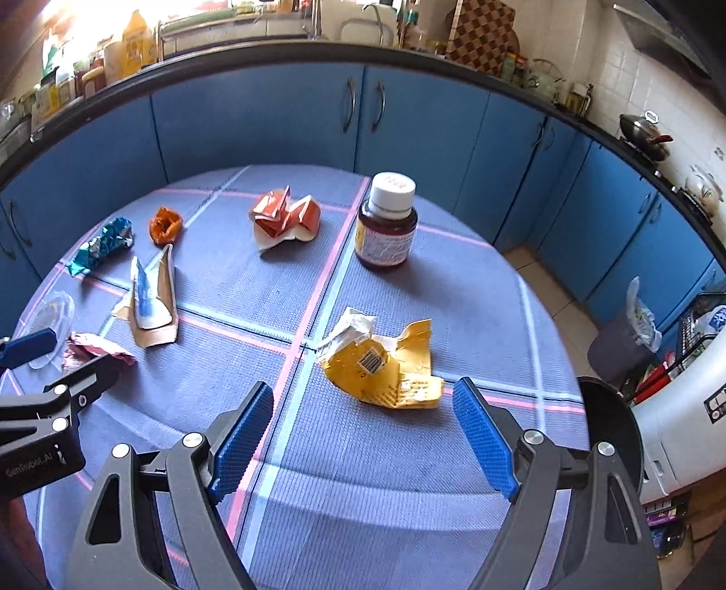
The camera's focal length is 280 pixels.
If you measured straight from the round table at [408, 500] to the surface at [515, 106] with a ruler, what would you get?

92.2 cm

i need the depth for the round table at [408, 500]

11.9 cm

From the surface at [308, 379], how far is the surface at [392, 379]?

4.9 cm

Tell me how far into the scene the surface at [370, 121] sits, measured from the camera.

46.5 cm

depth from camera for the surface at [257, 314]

18.1 cm

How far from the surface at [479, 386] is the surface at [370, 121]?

52.1 cm

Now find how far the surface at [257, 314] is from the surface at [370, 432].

10.6 cm

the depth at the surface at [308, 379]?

15.7 cm

